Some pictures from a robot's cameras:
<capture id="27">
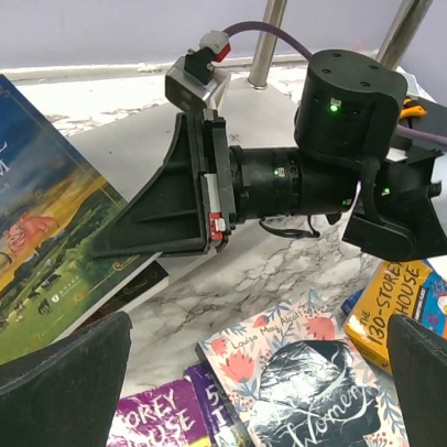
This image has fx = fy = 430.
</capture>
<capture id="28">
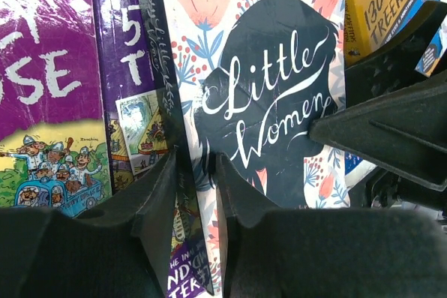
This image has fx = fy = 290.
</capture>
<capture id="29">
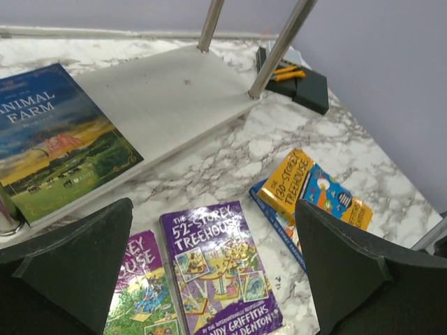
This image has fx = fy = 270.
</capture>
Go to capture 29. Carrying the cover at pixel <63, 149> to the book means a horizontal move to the right in the frame.
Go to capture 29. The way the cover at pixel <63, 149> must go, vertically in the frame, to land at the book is down.
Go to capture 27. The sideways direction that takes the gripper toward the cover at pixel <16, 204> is left.
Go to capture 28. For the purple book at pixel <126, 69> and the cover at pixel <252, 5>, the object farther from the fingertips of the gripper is the cover.
